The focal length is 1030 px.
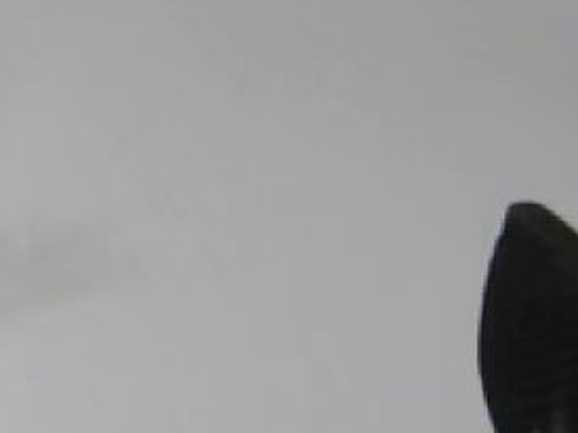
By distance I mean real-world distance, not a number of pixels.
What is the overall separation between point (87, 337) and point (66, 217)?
47 millimetres

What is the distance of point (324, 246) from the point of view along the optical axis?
0.368 meters

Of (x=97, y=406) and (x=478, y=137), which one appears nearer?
(x=97, y=406)

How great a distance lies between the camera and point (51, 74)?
40.3 centimetres

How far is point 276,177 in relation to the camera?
0.382 meters

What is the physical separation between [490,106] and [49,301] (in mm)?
182

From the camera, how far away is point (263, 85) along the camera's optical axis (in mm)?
404

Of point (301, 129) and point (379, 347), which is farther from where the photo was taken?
point (301, 129)

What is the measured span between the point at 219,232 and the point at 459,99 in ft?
0.363

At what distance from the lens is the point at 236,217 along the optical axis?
0.373 meters

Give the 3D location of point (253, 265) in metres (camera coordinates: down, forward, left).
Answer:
(0.017, 0.363, 0.012)

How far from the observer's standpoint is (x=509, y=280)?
11.5 cm

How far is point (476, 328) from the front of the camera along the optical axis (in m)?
0.355

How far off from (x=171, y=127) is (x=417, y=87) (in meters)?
0.098

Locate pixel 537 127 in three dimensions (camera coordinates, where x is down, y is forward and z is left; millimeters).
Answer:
(-34, 399, -95)

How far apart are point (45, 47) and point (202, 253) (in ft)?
0.380

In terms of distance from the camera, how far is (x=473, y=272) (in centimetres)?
36.6

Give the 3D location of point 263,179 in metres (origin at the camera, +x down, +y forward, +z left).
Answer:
(-0.014, 0.381, 0.009)

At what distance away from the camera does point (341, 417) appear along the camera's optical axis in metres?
0.337

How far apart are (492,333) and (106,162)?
10.92 inches

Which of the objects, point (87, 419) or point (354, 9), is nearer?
point (87, 419)
